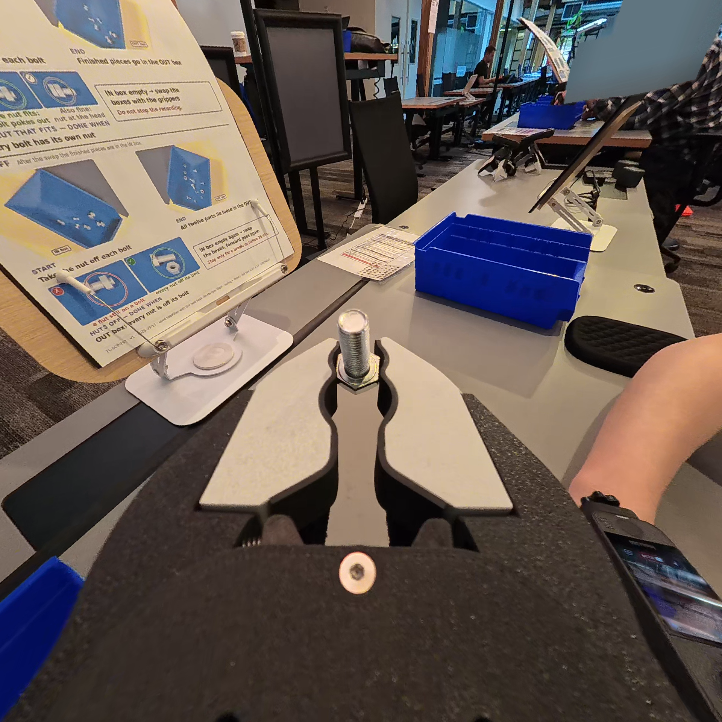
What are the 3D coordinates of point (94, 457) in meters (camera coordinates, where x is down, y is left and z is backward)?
(0.118, 0.325, -0.370)

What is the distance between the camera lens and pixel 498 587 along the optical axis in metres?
0.048

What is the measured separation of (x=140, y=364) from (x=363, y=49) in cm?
318.6

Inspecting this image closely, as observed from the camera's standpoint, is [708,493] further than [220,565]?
Yes

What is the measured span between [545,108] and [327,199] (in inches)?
94.17

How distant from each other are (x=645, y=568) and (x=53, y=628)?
0.372 metres

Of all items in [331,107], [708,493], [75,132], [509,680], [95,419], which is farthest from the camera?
[331,107]

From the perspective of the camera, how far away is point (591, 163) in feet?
5.222

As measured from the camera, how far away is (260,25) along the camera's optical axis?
2.220ft

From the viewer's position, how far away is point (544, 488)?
68 mm

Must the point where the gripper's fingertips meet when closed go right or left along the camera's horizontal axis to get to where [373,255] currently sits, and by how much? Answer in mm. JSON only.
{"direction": "right", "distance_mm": 32}

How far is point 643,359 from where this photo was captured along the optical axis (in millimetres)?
446

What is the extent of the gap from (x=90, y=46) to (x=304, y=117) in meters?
0.692

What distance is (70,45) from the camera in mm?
256

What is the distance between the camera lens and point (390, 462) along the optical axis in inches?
2.87

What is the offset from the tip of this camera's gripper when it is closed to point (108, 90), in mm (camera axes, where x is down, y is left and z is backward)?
(-239, 229, -131)

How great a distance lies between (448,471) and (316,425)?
0.036 m

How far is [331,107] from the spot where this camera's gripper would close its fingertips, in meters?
1.026

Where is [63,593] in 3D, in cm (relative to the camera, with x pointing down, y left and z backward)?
(16.1, 20.7, -21.1)

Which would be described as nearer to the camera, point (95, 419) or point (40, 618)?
point (40, 618)

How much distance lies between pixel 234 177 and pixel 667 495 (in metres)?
0.615

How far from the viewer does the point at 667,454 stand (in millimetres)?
275

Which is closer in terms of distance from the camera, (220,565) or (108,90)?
(220,565)

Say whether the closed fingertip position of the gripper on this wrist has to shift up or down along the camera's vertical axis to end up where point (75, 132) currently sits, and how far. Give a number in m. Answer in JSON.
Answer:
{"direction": "up", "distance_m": 0.188}

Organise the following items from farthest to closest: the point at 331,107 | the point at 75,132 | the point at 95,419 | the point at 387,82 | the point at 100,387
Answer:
the point at 387,82, the point at 100,387, the point at 331,107, the point at 95,419, the point at 75,132

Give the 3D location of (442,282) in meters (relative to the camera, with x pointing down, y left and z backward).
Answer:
(-0.153, -0.159, -0.593)

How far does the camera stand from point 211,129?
351 millimetres
